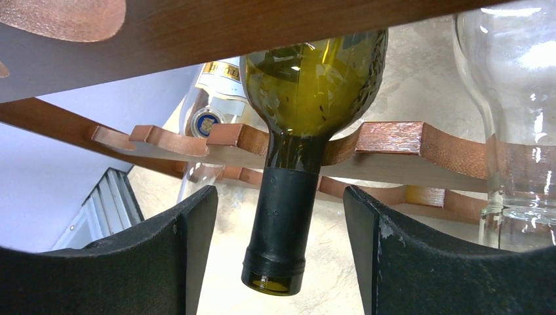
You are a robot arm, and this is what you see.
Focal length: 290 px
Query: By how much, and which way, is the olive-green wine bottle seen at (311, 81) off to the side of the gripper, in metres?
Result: right by 0.014 metres
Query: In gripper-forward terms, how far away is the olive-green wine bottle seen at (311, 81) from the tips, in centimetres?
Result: about 2.3 centimetres
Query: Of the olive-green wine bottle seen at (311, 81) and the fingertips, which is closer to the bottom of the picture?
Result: the fingertips
